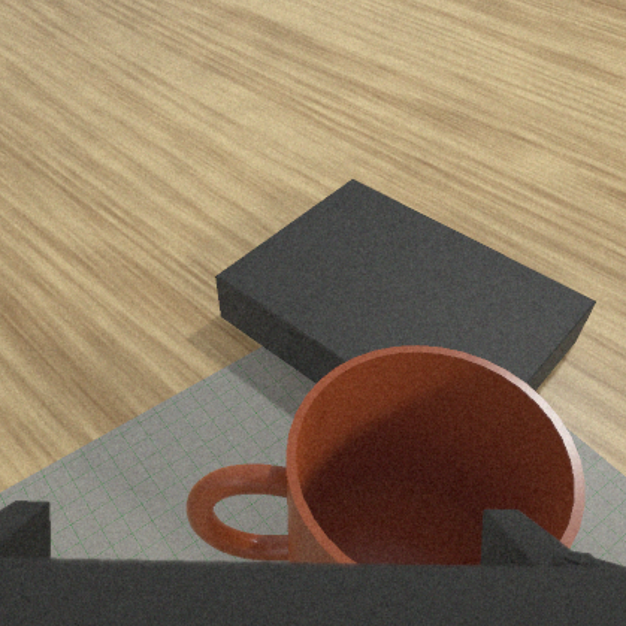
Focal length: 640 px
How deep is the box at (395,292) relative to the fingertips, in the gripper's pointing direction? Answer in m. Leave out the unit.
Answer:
0.202
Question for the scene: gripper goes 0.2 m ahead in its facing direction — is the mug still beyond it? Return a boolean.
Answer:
false
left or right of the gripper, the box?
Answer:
right
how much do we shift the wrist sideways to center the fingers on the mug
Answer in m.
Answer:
0.056 to the right
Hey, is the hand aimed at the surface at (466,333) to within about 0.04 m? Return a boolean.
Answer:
false
